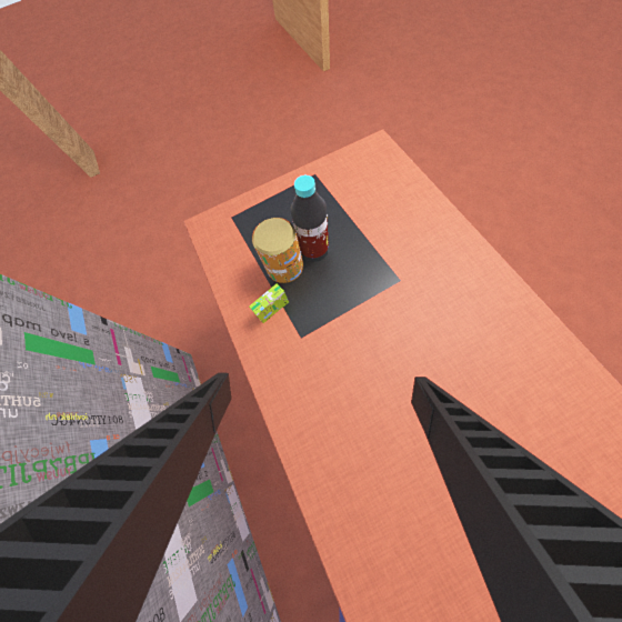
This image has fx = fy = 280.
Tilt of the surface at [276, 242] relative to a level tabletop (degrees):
0
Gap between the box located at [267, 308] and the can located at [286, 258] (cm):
2.4
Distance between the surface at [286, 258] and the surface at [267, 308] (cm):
9.3
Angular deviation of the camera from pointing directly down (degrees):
22
